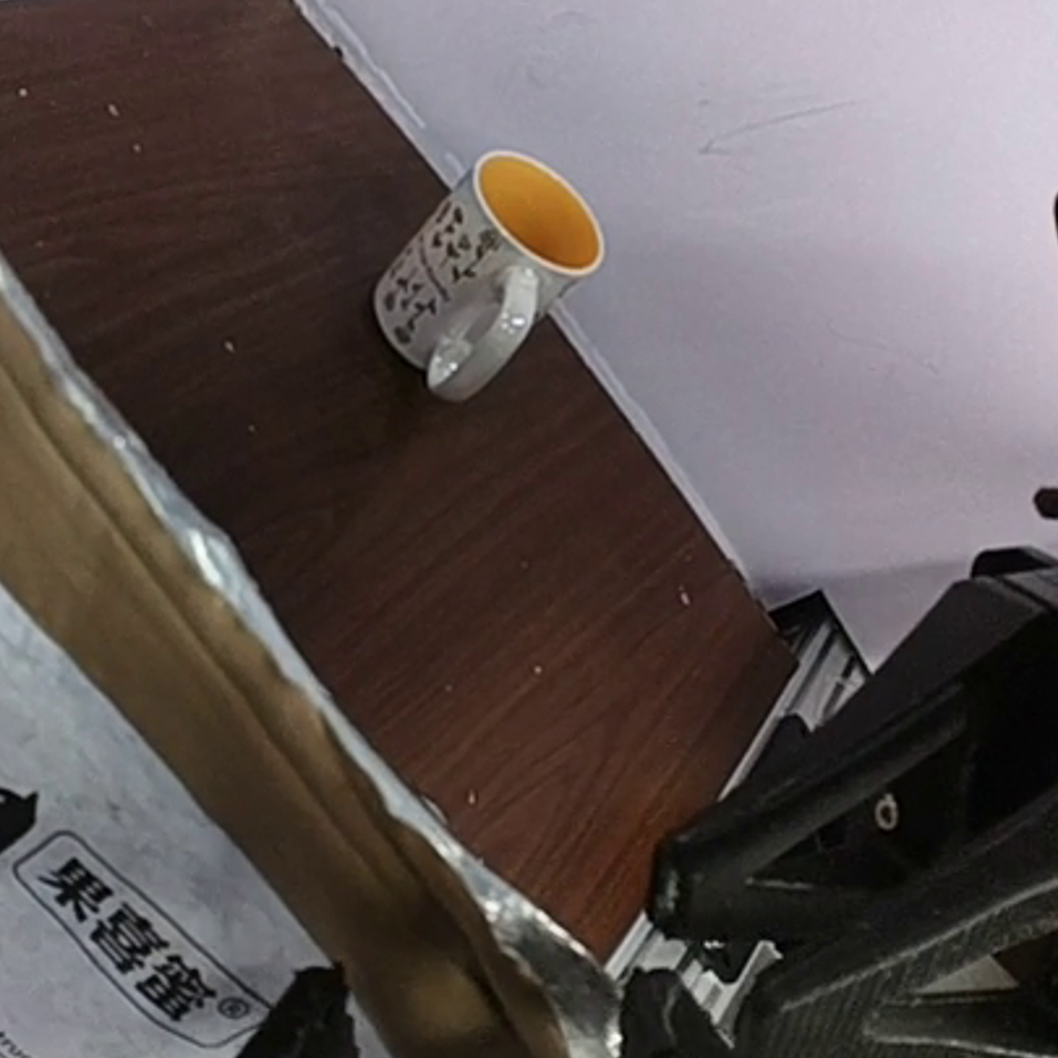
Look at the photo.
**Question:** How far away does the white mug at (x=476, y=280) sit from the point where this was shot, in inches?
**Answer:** ~17.7 inches.

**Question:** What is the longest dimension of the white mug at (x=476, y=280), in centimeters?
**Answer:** ~14.0 centimeters.

